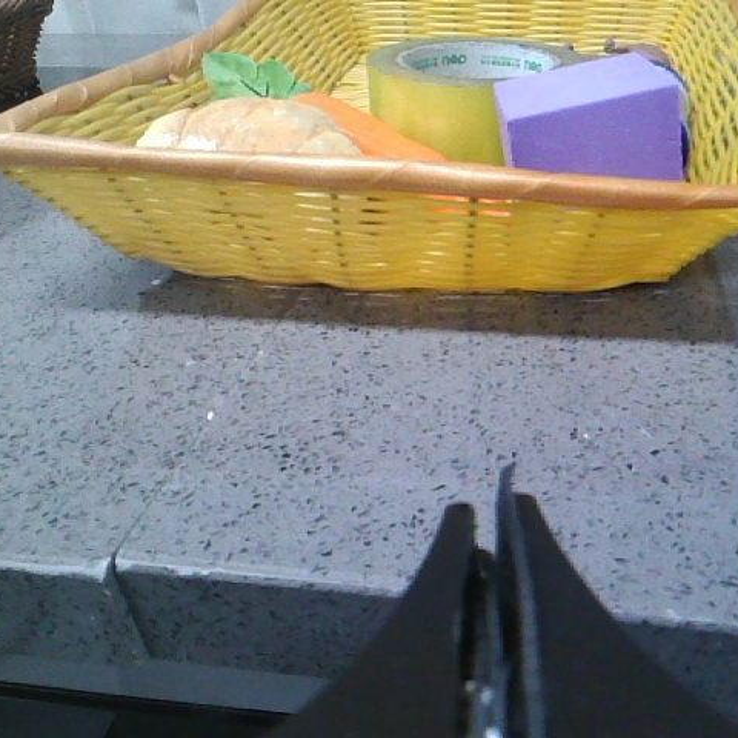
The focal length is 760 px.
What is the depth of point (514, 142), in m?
0.266
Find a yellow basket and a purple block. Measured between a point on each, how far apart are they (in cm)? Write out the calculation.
Yellow basket: pixel (357, 223), depth ≈ 25.2 cm
Purple block: pixel (600, 116), depth ≈ 26.3 cm
Gap across the image ≈ 9.1 cm
Depth gap = 26.3 − 25.2 = 1.1 cm
Distance = √(gap across the image² + depth gap²) = √(9.1² + 1.1²) = 9.2 cm
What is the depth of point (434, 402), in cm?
24.2
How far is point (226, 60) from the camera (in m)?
0.390
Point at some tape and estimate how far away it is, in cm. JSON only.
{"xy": [429, 83], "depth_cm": 33.8}
